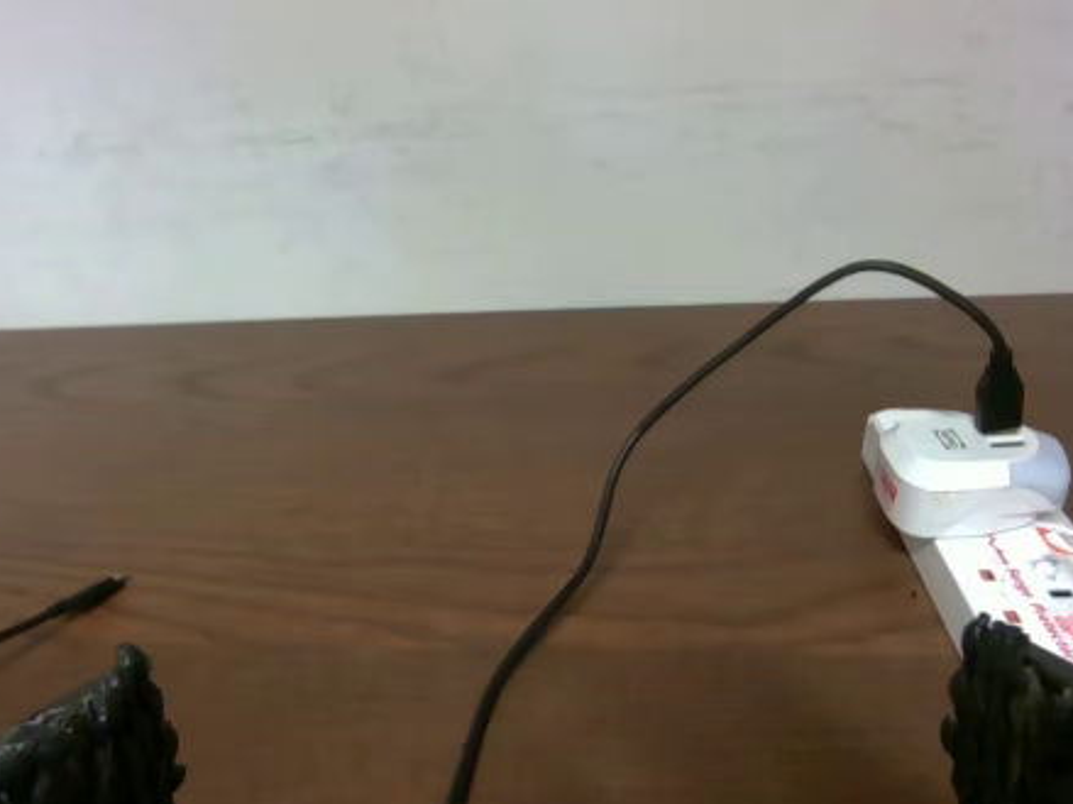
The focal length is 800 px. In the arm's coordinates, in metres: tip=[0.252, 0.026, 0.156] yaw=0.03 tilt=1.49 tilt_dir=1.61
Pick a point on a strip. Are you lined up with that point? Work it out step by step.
Strip: at (1059, 599)
Where the gripper would land if it went straight down: below the picture
Gap right in the picture ~ 0.179 m
Gap up in the picture ~ 0.156 m
Picture right, in the arm's axes = (cos(yaw), sin(yaw)) = (cos(0.03), sin(0.03)) = (1.000, 0.030)
Picture up, in the arm's axes = (-sin(yaw), cos(yaw)) = (-0.030, 1.000)
Move = gap right * picture right + gap up * picture up = 0.179 * (1.000, 0.030) + 0.156 * (-0.030, 1.000) = (0.174, 0.161) m
Goal = tip + move = (0.252, 0.026) + (0.174, 0.161) = (0.426, 0.187) m
Length of the move = sqrt(0.174**2 + 0.161**2) = 0.237 m
Lined up (within 0.02 m)? 0.237 >= 0.02, so no
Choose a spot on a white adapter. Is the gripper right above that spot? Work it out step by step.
White adapter: at (966, 460)
Where the gripper would land if it went straight down: below the picture
Gap right in the picture ~ 0.160 m
Gap up in the picture ~ 0.203 m
Picture right, in the arm's axes = (cos(yaw), sin(yaw)) = (cos(0.03), sin(0.03)) = (1.000, 0.030)
Picture up, in the arm's axes = (-sin(yaw), cos(yaw)) = (-0.030, 1.000)
Move = gap right * picture right + gap up * picture up = 0.160 * (1.000, 0.030) + 0.203 * (-0.030, 1.000) = (0.154, 0.208) m
Goal = tip + move = (0.252, 0.026) + (0.154, 0.208) = (0.406, 0.234) m
Length of the move = sqrt(0.154**2 + 0.208**2) = 0.259 m
Lined up (within 0.02 m)? 0.259 >= 0.02, so no
